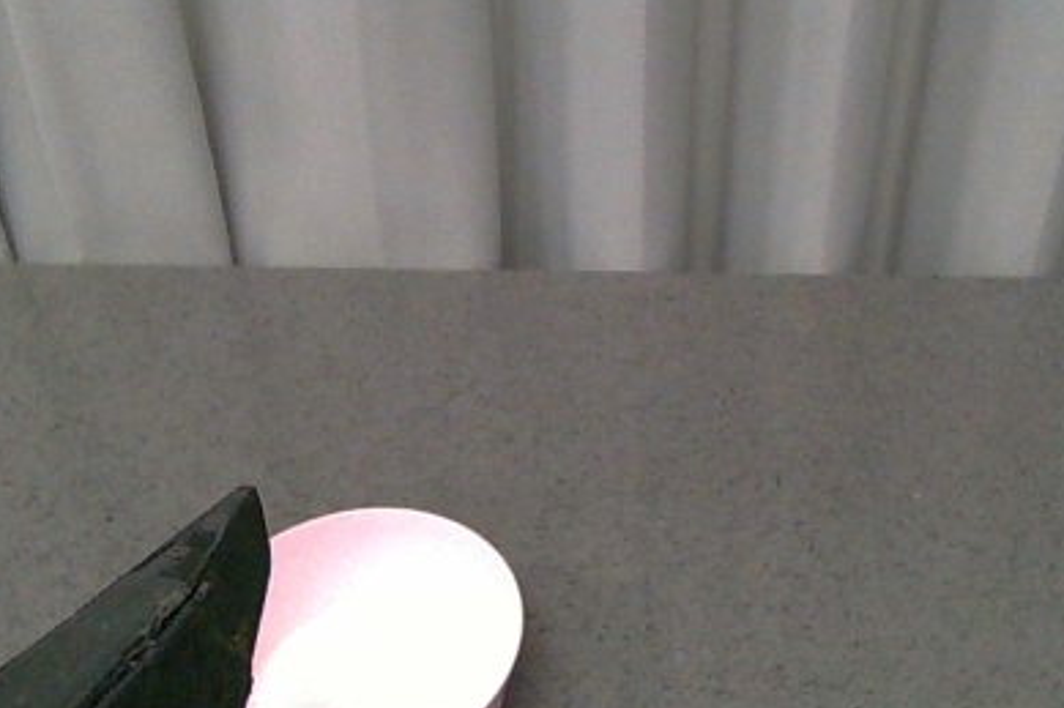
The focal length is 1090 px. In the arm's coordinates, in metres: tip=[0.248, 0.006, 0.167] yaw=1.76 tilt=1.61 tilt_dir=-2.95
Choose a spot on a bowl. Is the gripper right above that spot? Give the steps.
Bowl: pixel (392, 613)
Spot straight below the gripper: below the image
Error right in the image ≈ -0.102 m
Error up in the image ≈ 0.256 m
Image right, in the arm's axes = (cos(yaw), sin(yaw)) = (cos(1.76), sin(1.76)) = (-0.188, 0.982)
Image up, in the arm's axes = (-sin(yaw), cos(yaw)) = (-0.982, -0.188)
Move = error right × image right + error up × image up = -0.102 × (-0.188, 0.982) + 0.256 × (-0.982, -0.188) = (-0.232, -0.148) m
Target = tip + move = (0.248, 0.006) + (-0.232, -0.148) = (0.016, -0.142) m
Length of the move = √((-0.232)² + (-0.148)²) = 0.275 m
Lined up (within 0.02 m)? 0.275 ≥ 0.02, so no
